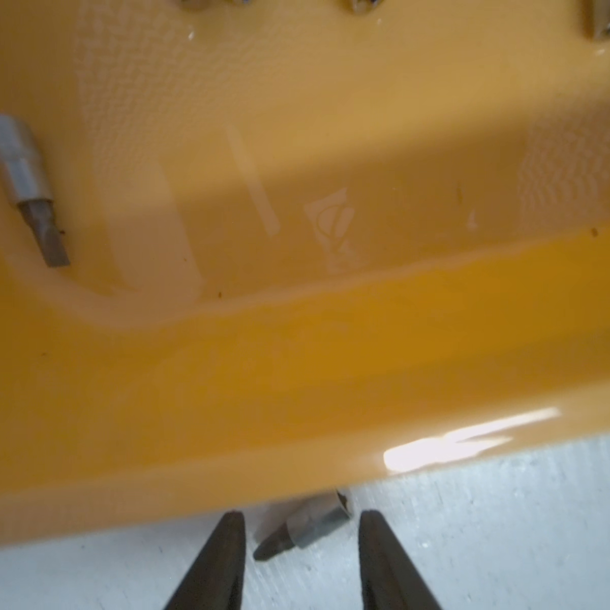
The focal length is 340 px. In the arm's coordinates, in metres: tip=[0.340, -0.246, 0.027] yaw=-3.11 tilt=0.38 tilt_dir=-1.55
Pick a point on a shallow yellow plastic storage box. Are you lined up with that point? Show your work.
Shallow yellow plastic storage box: at (400, 219)
Going straight down, the gripper lands at: (272, 494)
Error right in the picture ~ 0.035 m
Error up in the picture ~ 0.075 m
Picture right, in the arm's axes = (cos(yaw), sin(yaw)) = (cos(-3.11), sin(-3.11)) = (-1.000, -0.032)
Picture up, in the arm's axes = (-sin(yaw), cos(yaw)) = (0.032, -1.000)
Move = error right * picture right + error up * picture up = 0.035 * (-1.000, -0.032) + 0.075 * (0.032, -1.000) = (-0.033, -0.076) m
New position = tip + move = (0.340, -0.246) + (-0.033, -0.076) = (0.307, -0.322) m
Length of the move = sqrt((-0.033)**2 + (-0.076)**2) = 0.083 m
Lined up (within 0.02 m)? 0.083 >= 0.02, so no
